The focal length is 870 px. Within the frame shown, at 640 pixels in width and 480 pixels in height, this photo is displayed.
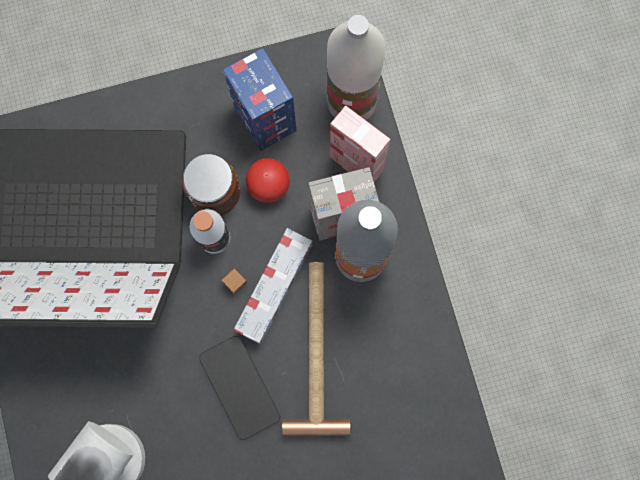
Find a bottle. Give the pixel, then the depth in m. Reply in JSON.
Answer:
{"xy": [354, 67], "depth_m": 1.290}

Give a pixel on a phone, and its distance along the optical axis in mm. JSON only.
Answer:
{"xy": [239, 387], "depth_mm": 1435}

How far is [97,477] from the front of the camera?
3.657 ft

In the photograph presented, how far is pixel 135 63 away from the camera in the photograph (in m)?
2.32

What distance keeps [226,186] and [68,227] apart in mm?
298

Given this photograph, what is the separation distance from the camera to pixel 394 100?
229.2 cm

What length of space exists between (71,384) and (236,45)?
1179mm

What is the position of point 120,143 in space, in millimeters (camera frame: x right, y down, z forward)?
(-349, -169, 1512)

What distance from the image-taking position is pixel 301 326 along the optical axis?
1.46m

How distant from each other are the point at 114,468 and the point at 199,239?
37.2 cm

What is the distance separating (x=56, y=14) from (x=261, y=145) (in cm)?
114.1

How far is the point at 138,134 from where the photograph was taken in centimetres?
151.5

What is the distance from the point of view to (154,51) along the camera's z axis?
2323 mm

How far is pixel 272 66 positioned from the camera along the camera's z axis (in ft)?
4.49

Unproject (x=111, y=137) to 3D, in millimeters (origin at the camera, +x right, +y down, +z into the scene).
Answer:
(-365, -179, 1515)

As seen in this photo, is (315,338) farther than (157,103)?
No

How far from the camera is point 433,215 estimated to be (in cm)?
223.2

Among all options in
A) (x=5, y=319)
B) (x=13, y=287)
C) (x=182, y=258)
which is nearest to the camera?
(x=5, y=319)

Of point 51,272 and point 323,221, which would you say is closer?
point 323,221
